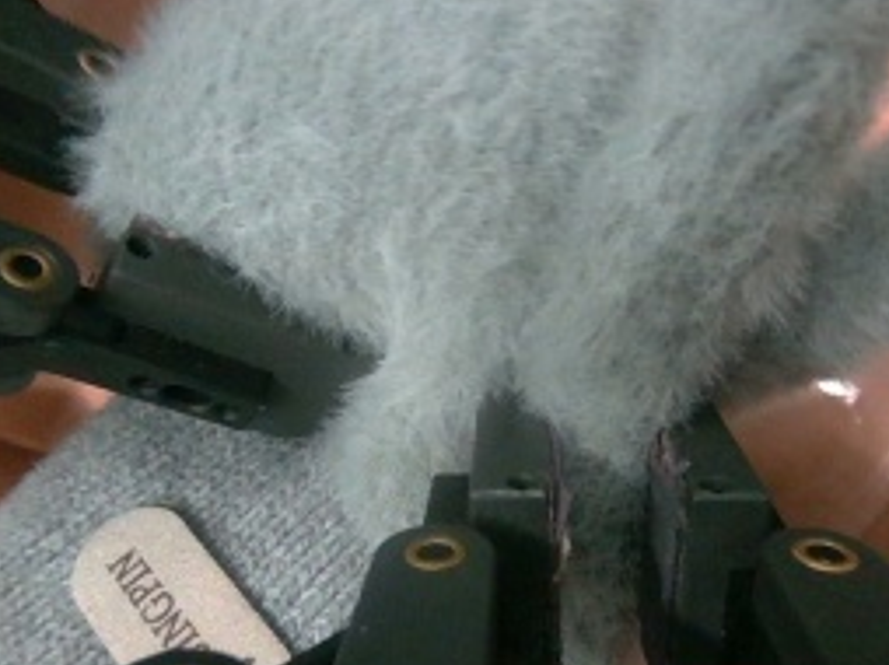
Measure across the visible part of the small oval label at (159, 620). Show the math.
Actual span ≈ 1.9 cm
Edge pixels: (112, 659), (221, 571)
Span in pixels = √((221 − 112)² + (659 − 571)²) = 140 px
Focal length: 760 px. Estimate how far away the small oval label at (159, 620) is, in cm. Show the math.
Depth = focal length × actual span ÷ span in pixels = 760 × 1.9 ÷ 140 = 10.3 cm
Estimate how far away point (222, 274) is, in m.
0.095
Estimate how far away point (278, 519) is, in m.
0.113
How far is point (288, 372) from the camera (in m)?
0.103
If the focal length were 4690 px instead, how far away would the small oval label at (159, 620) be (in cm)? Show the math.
Depth = focal length × actual span ÷ span in pixels = 4690 × 1.9 ÷ 140 = 63.6 cm
